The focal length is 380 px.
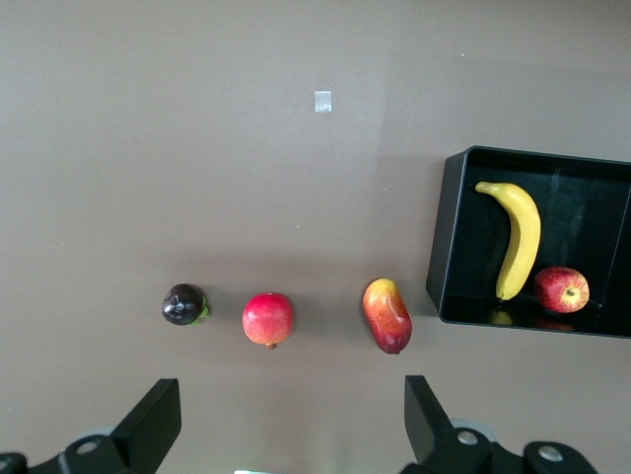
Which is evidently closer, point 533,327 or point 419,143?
point 533,327

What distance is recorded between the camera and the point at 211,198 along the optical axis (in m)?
0.586

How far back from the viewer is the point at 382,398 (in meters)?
0.654

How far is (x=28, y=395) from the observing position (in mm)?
644

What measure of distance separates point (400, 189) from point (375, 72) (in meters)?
0.175

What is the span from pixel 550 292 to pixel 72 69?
77.2 cm

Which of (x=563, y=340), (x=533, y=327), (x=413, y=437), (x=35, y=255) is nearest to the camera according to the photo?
(x=413, y=437)

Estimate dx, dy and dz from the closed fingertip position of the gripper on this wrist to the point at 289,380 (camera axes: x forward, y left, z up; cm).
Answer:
(48.1, 3.9, -17.3)

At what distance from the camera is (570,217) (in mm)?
602

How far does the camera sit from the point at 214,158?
1.884ft

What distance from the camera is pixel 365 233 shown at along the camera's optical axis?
23.62 inches

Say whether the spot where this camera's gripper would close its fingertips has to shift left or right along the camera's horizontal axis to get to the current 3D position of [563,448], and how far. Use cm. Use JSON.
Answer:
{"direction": "right", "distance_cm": 7.2}

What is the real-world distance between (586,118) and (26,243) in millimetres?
885

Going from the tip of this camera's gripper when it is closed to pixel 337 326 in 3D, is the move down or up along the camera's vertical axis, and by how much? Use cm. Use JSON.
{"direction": "down", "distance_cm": 7.7}

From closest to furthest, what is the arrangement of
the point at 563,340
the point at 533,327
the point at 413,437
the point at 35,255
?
the point at 413,437 < the point at 533,327 < the point at 35,255 < the point at 563,340

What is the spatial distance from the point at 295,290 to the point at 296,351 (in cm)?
10.4

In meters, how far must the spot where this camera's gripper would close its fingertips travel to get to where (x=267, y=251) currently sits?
0.446

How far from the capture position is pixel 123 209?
587 millimetres

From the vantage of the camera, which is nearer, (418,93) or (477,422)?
(418,93)

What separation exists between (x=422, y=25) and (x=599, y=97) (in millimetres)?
289

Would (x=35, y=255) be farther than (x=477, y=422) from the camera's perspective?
No

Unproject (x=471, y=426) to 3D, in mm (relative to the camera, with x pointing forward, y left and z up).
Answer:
(662, -268, -322)

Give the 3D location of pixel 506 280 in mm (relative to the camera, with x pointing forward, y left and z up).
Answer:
(586, -289, -61)

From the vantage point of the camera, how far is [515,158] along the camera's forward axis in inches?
20.73

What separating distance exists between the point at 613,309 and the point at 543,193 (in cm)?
21.8

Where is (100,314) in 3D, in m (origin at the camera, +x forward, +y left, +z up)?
(0.618, 0.356, -0.119)

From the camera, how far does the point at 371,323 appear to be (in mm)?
586
